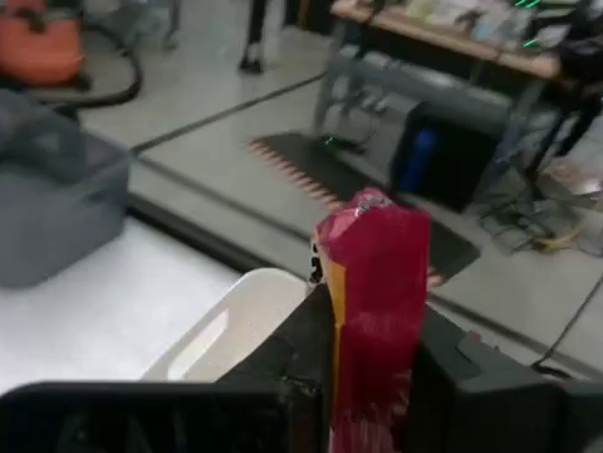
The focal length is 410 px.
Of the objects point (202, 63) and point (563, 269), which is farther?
point (202, 63)

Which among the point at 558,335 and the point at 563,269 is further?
the point at 563,269

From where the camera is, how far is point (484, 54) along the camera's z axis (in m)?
2.08

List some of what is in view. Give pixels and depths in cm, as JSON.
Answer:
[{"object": "red Maruchan packet", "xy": [372, 302], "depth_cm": 7.3}, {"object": "white tray", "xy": [222, 332], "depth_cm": 27.2}]

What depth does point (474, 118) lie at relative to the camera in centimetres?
205.4

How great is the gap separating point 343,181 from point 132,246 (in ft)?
6.56

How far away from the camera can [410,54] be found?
8.250 feet

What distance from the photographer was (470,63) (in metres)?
2.35

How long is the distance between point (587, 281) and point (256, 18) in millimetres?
2991

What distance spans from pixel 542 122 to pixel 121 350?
2.99 meters

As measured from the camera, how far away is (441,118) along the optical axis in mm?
2108

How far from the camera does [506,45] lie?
217.3cm

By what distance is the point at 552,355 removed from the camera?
5.087ft

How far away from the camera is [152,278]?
0.37 meters

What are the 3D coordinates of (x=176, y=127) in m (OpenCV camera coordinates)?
(-0.751, -0.593, 2.462)

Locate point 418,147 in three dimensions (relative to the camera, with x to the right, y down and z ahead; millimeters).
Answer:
(650, -433, 2230)

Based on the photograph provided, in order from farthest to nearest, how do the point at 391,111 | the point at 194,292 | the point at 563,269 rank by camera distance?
the point at 391,111 → the point at 563,269 → the point at 194,292

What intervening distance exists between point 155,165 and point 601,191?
267.0 cm
